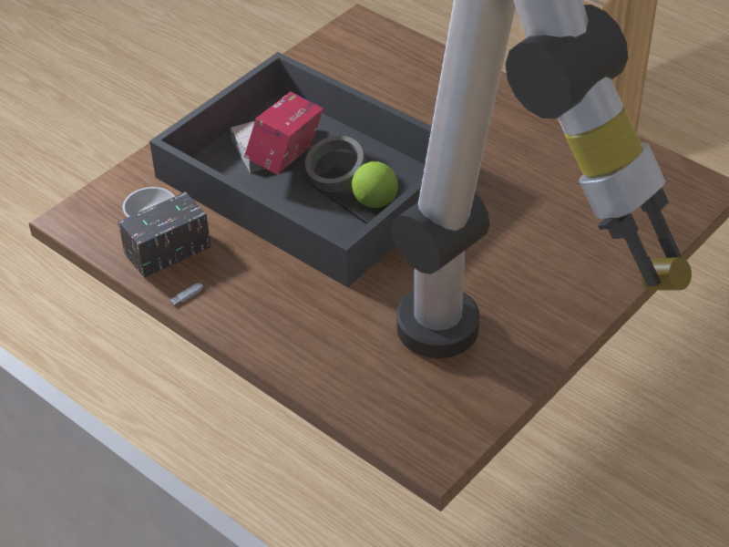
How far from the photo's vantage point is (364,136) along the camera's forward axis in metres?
2.25

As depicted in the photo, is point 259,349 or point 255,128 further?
point 255,128

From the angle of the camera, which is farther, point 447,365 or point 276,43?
point 276,43

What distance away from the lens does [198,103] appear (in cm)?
367.7

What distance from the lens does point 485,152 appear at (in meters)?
2.21

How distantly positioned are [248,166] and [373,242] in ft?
0.97

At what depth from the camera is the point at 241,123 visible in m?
2.28

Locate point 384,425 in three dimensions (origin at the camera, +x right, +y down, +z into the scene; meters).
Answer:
(0.026, 0.201, 1.817)

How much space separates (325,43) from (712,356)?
1.16 meters

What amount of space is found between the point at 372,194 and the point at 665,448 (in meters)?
1.08

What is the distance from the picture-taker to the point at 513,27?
3.90m

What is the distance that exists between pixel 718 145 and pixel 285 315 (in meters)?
1.90

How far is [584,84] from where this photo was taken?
140.9 centimetres

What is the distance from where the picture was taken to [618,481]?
2.76 meters

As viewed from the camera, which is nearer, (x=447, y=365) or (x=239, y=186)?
(x=447, y=365)

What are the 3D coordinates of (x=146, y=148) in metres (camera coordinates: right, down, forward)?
(-0.357, -0.205, 2.239)

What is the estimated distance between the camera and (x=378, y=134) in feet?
7.30
